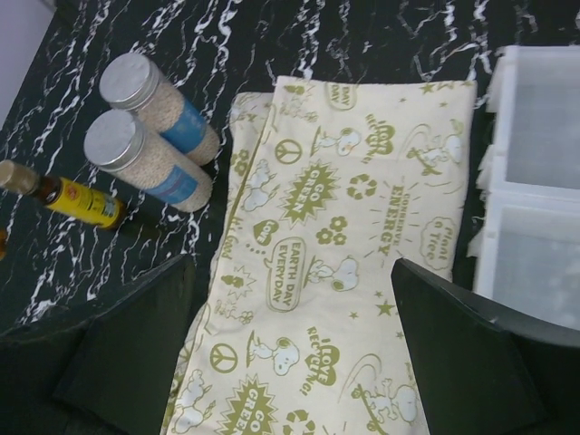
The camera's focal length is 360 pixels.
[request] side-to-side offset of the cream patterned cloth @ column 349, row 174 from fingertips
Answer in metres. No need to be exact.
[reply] Roughly 0.06 m to the right.
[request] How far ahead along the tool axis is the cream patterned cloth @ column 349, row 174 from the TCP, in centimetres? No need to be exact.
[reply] It's 20 cm.
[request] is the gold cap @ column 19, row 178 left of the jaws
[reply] yes
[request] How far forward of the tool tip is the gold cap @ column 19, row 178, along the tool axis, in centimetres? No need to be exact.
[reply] 18 cm from the fingertips.
